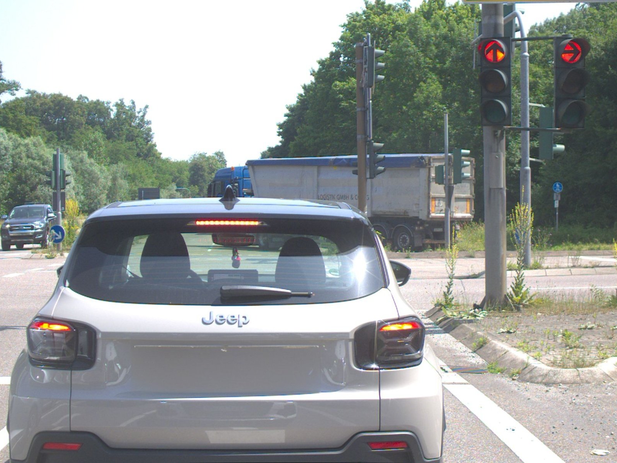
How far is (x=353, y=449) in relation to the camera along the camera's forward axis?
4.93 metres

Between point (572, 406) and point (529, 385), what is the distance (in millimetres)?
1220

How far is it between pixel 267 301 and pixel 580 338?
6167 millimetres

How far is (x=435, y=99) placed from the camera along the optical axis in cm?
6792

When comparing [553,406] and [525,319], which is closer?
[553,406]

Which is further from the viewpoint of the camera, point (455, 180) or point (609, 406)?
point (455, 180)

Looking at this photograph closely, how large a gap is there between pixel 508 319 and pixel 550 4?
159 inches

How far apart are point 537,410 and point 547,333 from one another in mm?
4622

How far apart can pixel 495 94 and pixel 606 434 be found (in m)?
56.0

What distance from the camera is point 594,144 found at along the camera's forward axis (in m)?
67.6

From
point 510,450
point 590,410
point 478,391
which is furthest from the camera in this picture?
point 478,391

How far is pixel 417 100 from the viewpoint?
232 feet

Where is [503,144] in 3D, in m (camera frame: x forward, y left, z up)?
(63.81, -9.40, 4.14)

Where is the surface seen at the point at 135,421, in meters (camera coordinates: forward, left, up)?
(4.89, 0.64, -0.70)

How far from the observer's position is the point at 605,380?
36.5 ft

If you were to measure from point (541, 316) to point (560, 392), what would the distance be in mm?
5554

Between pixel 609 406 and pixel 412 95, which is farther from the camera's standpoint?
pixel 412 95

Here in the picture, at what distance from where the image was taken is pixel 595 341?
534 inches

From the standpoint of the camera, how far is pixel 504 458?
26.7 ft

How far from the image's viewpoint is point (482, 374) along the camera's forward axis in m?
12.3

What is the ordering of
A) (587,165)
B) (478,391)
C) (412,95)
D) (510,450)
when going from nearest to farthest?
(510,450), (478,391), (587,165), (412,95)

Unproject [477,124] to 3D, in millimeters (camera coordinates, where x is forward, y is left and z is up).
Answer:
(63450, -8123, 5119)

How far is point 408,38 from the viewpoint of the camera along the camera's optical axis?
2906 inches
